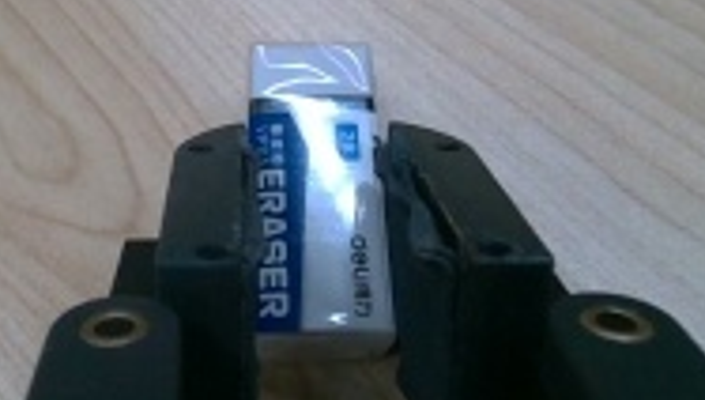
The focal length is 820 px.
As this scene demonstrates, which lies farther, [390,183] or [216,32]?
[216,32]

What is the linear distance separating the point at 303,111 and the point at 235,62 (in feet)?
0.128

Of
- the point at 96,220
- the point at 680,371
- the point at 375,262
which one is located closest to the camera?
the point at 680,371

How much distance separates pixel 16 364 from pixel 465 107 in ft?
0.245

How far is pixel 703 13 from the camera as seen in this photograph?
0.137m

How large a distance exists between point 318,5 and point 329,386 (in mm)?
64

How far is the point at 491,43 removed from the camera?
133 mm

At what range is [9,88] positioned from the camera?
12.6 centimetres

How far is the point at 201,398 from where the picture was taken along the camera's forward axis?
0.073 m

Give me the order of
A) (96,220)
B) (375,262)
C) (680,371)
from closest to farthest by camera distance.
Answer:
(680,371), (375,262), (96,220)

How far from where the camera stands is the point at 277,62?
0.319 feet

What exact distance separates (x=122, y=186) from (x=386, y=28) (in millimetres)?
50

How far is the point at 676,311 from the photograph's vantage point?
11.4cm

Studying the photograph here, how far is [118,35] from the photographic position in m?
0.132

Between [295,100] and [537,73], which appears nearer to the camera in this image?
[295,100]

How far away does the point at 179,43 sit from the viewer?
0.431 feet

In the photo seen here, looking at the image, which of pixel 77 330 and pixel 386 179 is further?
pixel 386 179

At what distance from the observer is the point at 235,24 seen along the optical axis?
13.4cm

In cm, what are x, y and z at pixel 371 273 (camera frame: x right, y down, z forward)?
(0.2, 0.8, 8.9)

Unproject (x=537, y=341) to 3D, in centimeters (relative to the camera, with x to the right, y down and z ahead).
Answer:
(1.6, 1.2, 7.5)

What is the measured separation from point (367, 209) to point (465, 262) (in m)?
0.021

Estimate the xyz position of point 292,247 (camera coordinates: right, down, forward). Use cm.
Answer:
(-0.7, 0.5, 8.9)

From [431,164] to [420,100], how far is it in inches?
1.63
